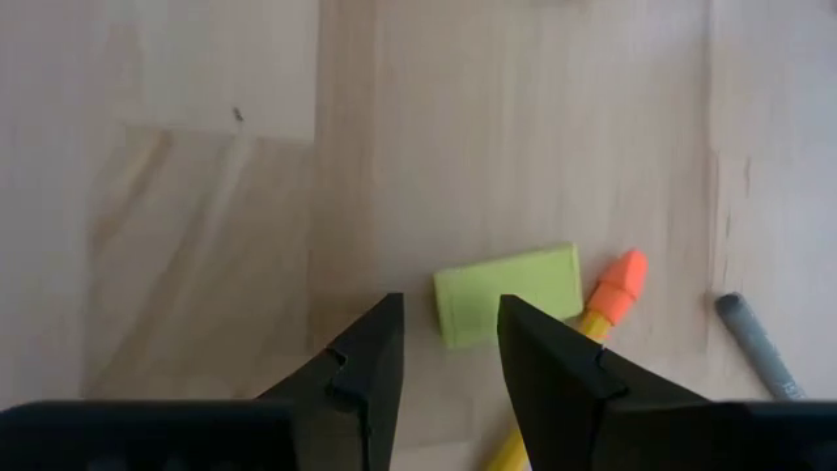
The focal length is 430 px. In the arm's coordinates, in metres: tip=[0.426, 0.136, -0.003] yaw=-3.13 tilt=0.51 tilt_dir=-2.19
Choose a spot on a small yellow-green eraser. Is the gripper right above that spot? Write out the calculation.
Small yellow-green eraser: at (536, 275)
Spot straight below the gripper: (453, 310)
Error right in the image ≈ 0.025 m
Error up in the image ≈ 0.009 m
Image right, in the arm's axes = (cos(yaw), sin(yaw)) = (cos(-3.13), sin(-3.13)) = (-1.000, -0.012)
Image up, in the arm's axes = (-sin(yaw), cos(yaw)) = (0.012, -1.000)
Move = error right * image right + error up * image up = 0.025 * (-1.000, -0.012) + 0.009 * (0.012, -1.000) = (-0.025, -0.009) m
New position = tip + move = (0.426, 0.136) + (-0.025, -0.009) = (0.401, 0.127) m
Length of the move = sqrt((-0.025)^2 + (-0.009)^2) = 0.027 m
Lined up (within 0.02 m)? 0.027 >= 0.02, so no
